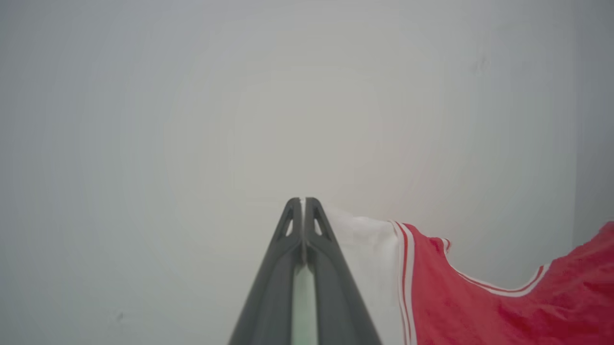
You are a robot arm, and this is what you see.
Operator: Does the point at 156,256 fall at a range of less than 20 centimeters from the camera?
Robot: No.
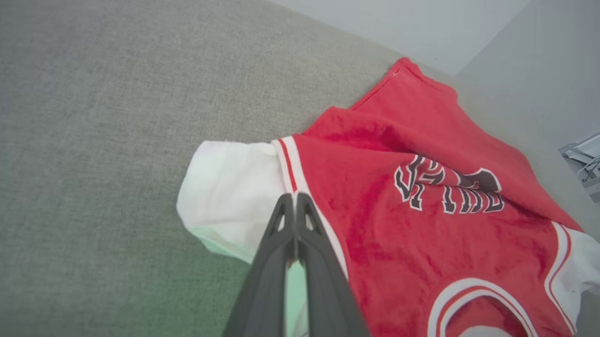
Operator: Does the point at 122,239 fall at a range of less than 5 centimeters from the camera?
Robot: No.
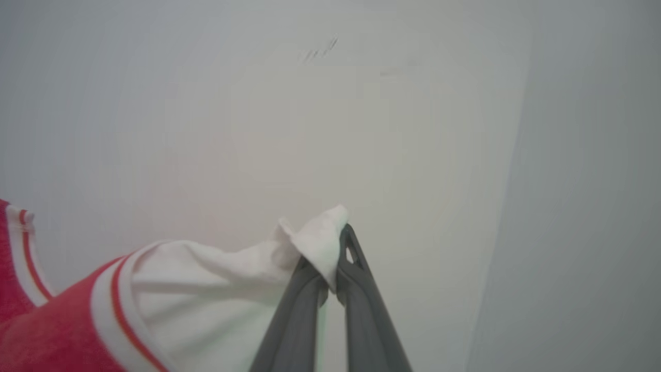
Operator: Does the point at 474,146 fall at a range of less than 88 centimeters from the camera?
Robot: Yes.
